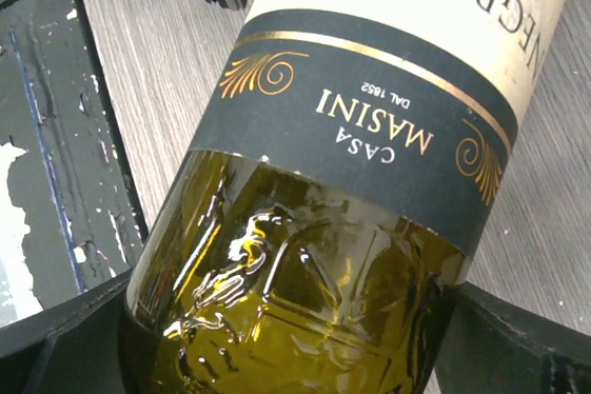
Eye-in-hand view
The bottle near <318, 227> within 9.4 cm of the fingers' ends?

Yes

